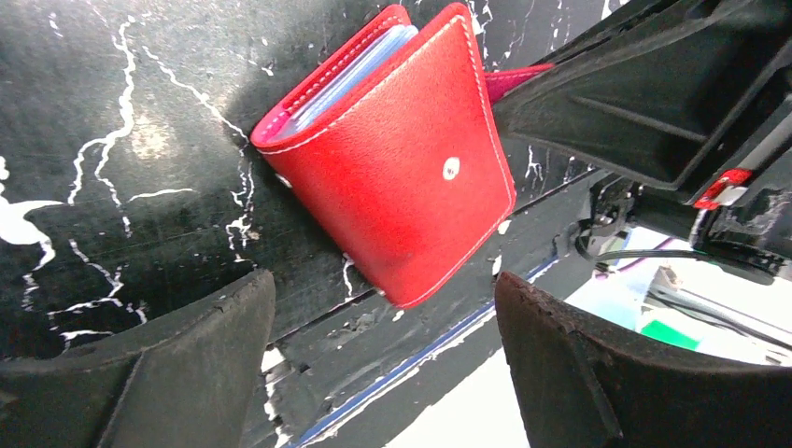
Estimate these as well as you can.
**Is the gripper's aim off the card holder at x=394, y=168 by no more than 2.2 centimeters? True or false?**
False.

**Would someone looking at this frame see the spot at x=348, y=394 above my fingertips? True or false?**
False.

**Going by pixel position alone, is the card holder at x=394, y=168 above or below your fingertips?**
Above.

